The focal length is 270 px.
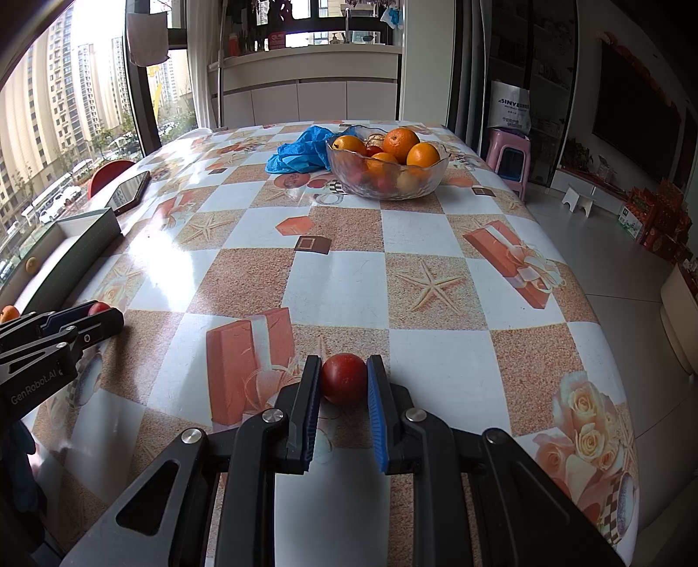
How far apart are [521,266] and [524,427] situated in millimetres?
128

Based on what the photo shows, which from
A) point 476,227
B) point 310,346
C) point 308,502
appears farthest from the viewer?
point 476,227

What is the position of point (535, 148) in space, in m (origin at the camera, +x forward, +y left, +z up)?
(1.420, -1.485, 1.150)

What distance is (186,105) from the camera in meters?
1.224

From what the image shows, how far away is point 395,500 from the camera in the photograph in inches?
3.43

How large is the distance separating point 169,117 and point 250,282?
1866 millimetres

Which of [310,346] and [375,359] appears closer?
[375,359]

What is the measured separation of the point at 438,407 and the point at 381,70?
5.408ft

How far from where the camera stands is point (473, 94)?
1006mm

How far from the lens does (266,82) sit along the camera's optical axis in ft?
3.779

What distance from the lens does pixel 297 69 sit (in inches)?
43.17

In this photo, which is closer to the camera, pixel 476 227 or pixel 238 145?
pixel 476 227

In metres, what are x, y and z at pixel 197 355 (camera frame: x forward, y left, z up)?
(0.133, 0.082, -0.033)

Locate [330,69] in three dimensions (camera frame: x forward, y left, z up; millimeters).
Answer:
(1097, 68, 1279)

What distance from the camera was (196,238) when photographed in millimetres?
212

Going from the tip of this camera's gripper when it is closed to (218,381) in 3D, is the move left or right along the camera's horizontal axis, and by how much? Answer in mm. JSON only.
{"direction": "left", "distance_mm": 65}

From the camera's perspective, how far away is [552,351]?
0.415 feet

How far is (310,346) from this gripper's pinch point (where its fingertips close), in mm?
24

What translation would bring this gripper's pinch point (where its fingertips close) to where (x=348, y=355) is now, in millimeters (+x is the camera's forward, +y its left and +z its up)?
(-14, -2, 12)

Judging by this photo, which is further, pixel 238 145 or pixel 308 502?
pixel 238 145

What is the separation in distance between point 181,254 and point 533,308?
27.5 centimetres

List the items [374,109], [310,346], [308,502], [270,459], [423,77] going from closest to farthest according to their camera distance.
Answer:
[270,459], [308,502], [310,346], [423,77], [374,109]

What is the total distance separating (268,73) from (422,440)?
5.770 feet

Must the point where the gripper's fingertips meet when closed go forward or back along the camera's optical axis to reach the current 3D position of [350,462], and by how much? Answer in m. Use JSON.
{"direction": "back", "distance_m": 0.029}

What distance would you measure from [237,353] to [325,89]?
1619 mm

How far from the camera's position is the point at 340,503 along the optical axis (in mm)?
87

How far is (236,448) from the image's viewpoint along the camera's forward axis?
0.193 ft
